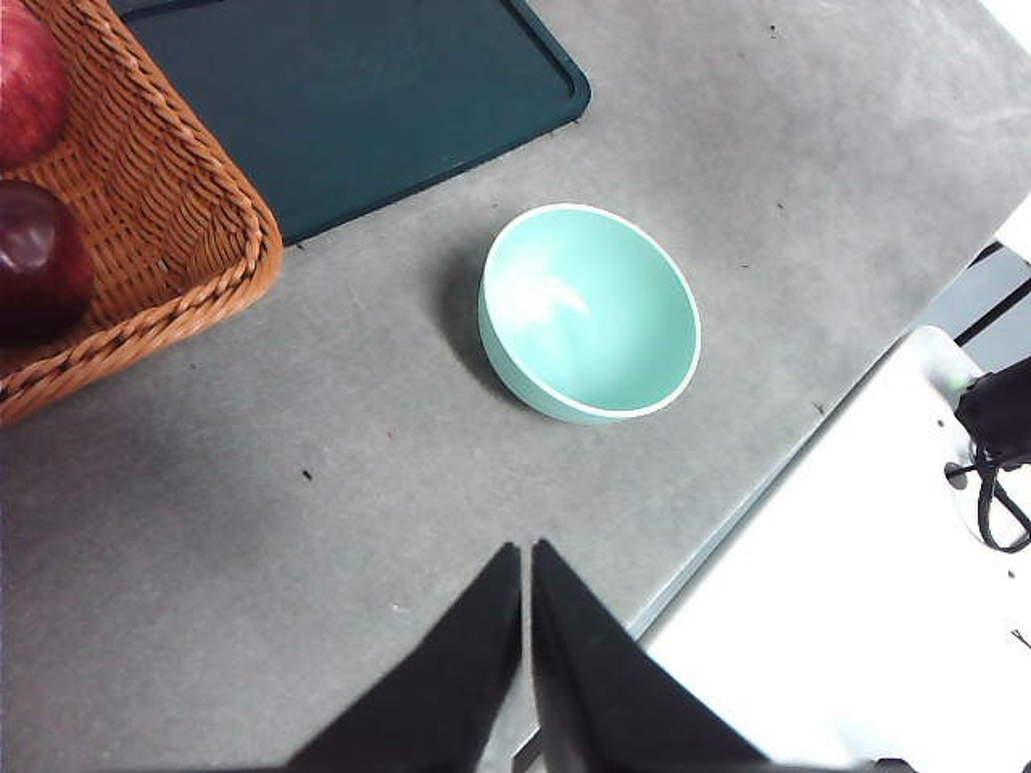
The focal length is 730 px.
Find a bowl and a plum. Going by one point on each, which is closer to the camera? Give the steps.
Bowl: at (588, 314), depth ≈ 43.2 cm
Plum: at (41, 260), depth ≈ 27.1 cm
Compare the depths: 27.1 < 43.2
Closer to the camera: plum
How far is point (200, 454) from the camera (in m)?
0.324
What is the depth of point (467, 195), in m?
0.437
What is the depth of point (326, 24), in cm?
44.4
